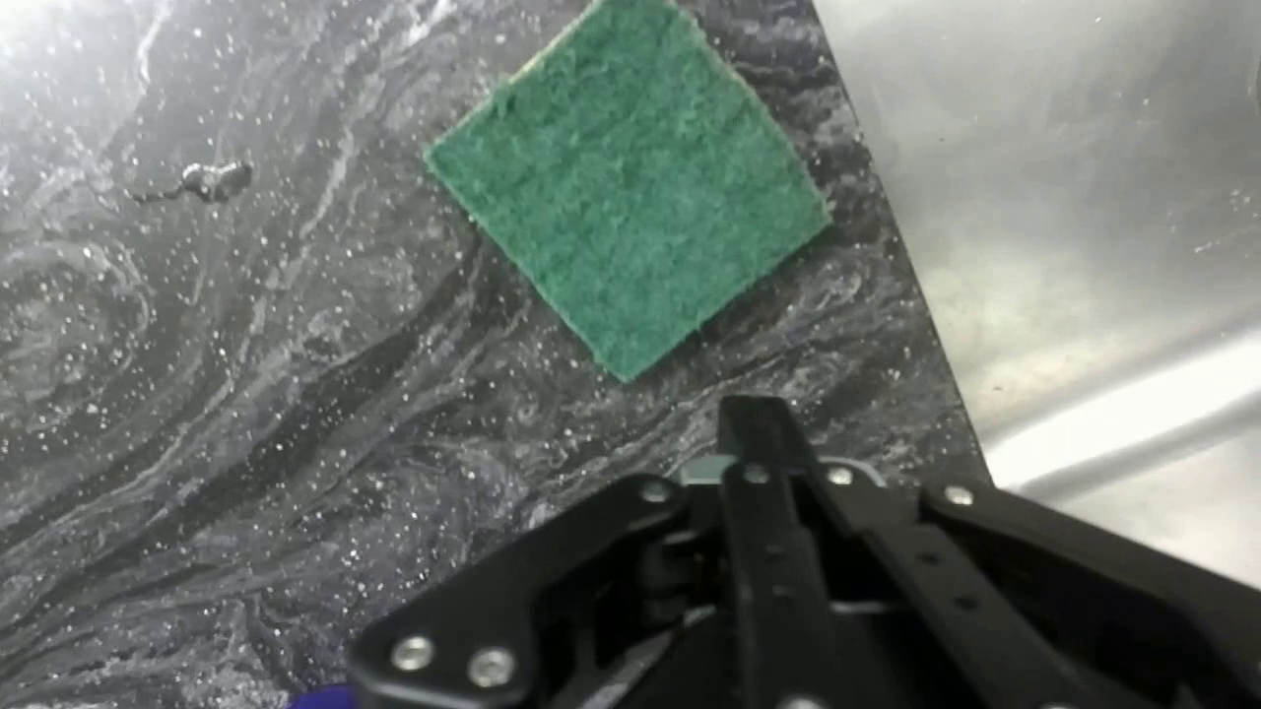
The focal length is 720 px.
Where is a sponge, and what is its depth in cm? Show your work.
Pixel: (631, 187)
Edge pixels: (532, 60), (735, 297)
Size in pixels = √((735 − 532)² + (297 − 60)²) = 312 px
Actual size ≈ 8.0 cm
Distance = focal length × actual size ÷ size in pixels = 720 × 8.0 ÷ 312 = 18.5 cm
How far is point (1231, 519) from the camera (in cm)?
32.4
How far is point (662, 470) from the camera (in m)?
0.222
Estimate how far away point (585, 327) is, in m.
0.201
